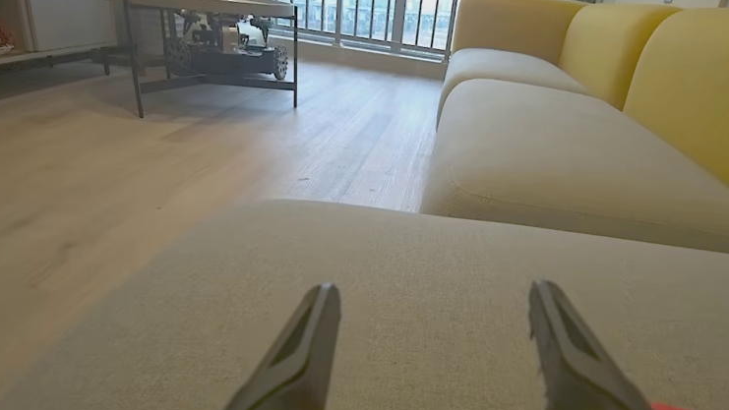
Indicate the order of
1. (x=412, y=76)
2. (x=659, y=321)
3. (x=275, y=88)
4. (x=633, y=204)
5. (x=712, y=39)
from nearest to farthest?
1. (x=659, y=321)
2. (x=633, y=204)
3. (x=712, y=39)
4. (x=275, y=88)
5. (x=412, y=76)

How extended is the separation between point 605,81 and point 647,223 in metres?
1.162

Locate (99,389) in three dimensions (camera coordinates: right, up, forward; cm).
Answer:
(-15.0, -10.6, 28.7)

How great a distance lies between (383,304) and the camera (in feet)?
1.150

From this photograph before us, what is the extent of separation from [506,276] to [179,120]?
5.989 ft

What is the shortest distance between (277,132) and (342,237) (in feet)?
5.088

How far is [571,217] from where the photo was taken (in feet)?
2.292

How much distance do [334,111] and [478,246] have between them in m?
1.912

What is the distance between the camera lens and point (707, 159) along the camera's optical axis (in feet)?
3.068

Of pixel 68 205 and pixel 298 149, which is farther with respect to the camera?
pixel 298 149

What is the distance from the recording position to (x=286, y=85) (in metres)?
2.349

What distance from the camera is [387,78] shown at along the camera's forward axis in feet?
10.300

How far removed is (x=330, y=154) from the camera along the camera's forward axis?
1759 mm

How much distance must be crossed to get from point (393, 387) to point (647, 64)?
4.764ft

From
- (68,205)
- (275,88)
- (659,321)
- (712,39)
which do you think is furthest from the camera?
(275,88)

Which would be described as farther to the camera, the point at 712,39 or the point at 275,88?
the point at 275,88

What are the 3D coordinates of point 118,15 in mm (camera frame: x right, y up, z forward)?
(-1178, 917, 2471)

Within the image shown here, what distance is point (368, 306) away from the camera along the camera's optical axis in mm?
348

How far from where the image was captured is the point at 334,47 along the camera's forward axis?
11.443 ft

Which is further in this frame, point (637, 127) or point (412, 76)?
point (412, 76)

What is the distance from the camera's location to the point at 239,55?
2.631 meters

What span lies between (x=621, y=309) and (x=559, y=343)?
0.322 metres

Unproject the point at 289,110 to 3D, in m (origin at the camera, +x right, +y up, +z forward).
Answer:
(-0.331, 0.428, 2.238)
